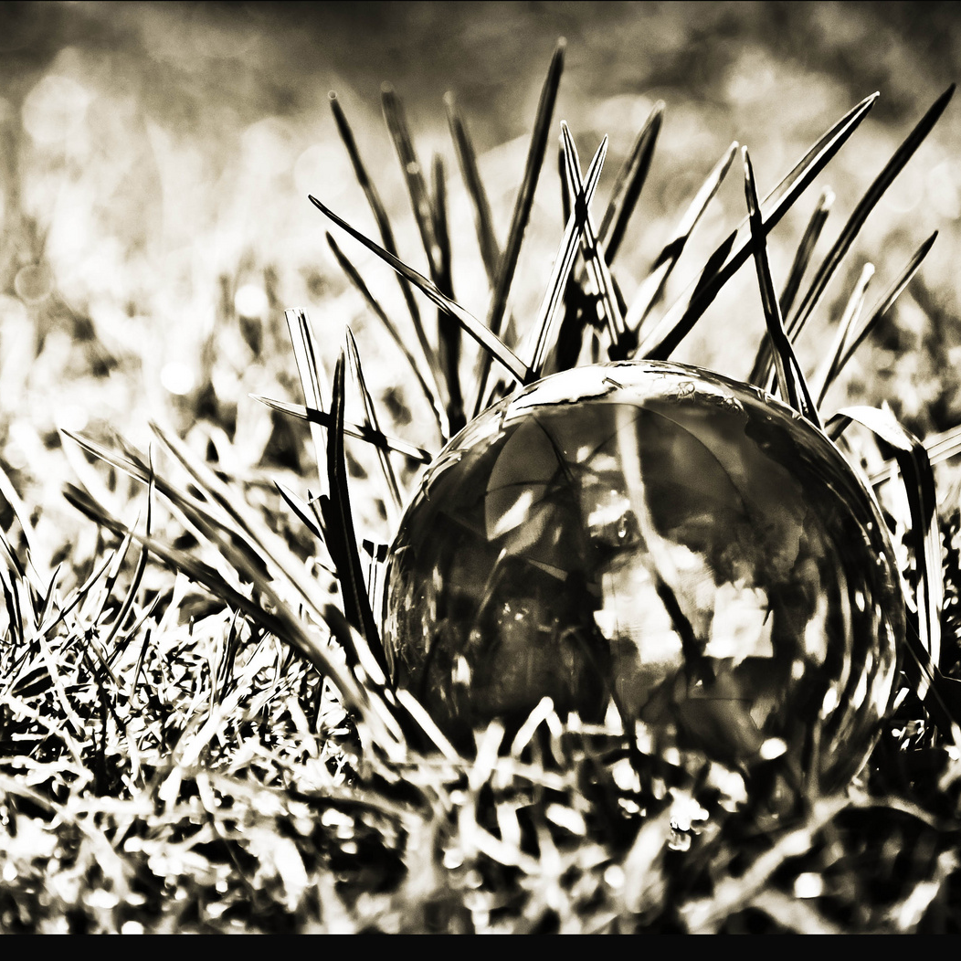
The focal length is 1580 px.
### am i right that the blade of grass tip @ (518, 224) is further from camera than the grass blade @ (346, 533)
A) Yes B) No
A

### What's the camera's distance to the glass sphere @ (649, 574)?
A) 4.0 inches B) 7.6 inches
B

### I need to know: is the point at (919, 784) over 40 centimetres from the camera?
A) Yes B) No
B

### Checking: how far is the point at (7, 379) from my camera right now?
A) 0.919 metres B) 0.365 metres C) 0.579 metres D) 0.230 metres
B

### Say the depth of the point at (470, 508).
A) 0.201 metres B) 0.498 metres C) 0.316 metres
A

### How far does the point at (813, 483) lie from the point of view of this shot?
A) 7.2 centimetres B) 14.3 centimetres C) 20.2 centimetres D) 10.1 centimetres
C

